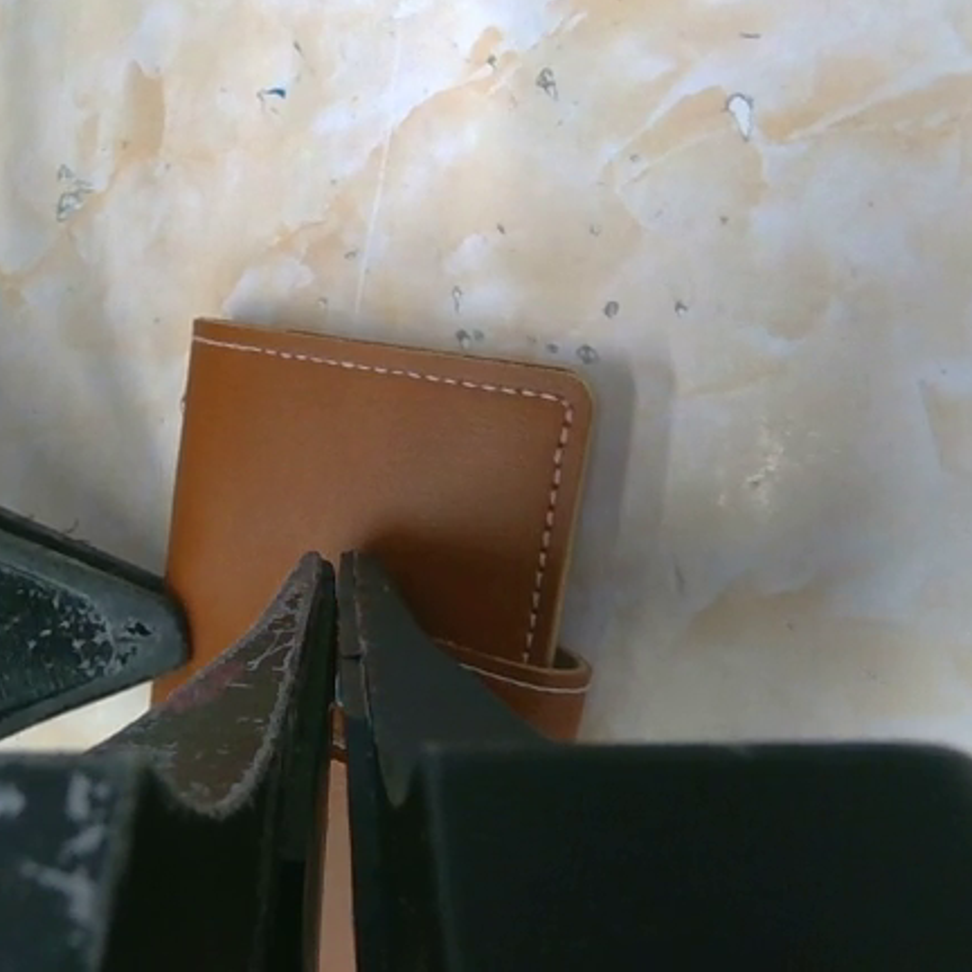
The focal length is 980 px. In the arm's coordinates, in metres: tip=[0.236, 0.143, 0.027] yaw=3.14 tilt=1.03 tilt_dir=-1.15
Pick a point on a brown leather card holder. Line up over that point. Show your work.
Brown leather card holder: pixel (397, 453)
Going straight down, the gripper lands at: (409, 562)
Error right in the picture ≈ 0.007 m
Error up in the picture ≈ 0.018 m
Picture right, in the arm's axes = (cos(yaw), sin(yaw)) = (cos(3.14), sin(3.14)) = (-1.000, 0.002)
Picture up, in the arm's axes = (-sin(yaw), cos(yaw)) = (-0.002, -1.000)
Move = error right * picture right + error up * picture up = 0.007 * (-1.000, 0.002) + 0.018 * (-0.002, -1.000) = (-0.007, -0.018) m
New position = tip + move = (0.236, 0.143) + (-0.007, -0.018) = (0.229, 0.125) m
Distance to move = sqrt((-0.007)^2 + (-0.018)^2) = 0.019 m
Lined up before moving (within 0.02 m)? 0.019 < 0.02, so yes
